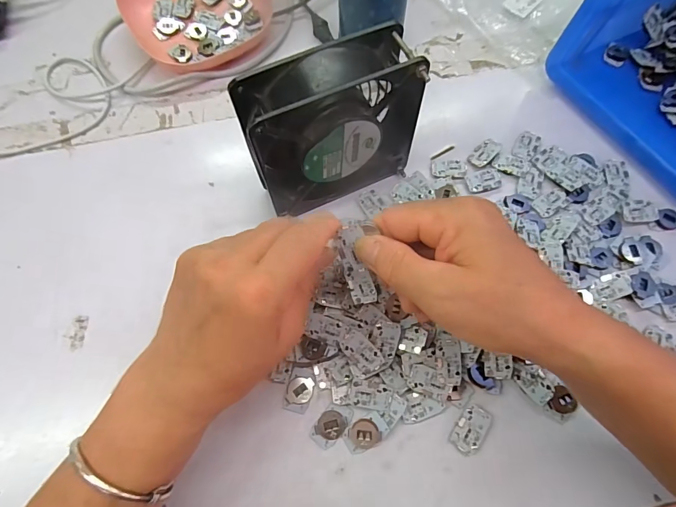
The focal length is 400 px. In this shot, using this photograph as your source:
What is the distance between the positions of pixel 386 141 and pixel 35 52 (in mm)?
386

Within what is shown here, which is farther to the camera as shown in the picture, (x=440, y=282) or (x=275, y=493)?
(x=275, y=493)

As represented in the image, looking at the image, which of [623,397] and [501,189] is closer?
[623,397]

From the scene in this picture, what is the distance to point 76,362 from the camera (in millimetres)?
296

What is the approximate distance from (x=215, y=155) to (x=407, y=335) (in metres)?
0.229

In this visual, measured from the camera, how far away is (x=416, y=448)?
265 mm

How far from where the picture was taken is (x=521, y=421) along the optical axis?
0.270 metres

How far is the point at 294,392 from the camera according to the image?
278 mm

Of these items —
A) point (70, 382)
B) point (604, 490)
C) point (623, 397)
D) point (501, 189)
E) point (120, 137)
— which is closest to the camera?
point (623, 397)

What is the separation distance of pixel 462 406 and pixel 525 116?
26.0cm

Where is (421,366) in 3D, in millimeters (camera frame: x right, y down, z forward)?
(57, 77, 269)

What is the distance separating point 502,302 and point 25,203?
387mm

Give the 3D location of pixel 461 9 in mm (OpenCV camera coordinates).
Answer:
(125, -247, 403)

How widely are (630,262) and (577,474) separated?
15.8 centimetres

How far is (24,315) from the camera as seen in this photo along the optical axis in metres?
0.306

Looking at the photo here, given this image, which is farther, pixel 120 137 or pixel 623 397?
pixel 120 137

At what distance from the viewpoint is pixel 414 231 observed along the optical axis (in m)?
0.211

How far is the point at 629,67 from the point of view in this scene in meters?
0.352

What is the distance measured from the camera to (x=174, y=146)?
0.365 meters

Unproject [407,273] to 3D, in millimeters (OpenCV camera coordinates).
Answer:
(35, 10, 202)

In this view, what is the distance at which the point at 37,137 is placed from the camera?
37.5cm

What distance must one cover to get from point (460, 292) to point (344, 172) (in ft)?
0.511

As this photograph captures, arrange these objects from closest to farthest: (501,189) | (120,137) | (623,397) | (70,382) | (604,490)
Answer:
(623,397)
(604,490)
(70,382)
(501,189)
(120,137)
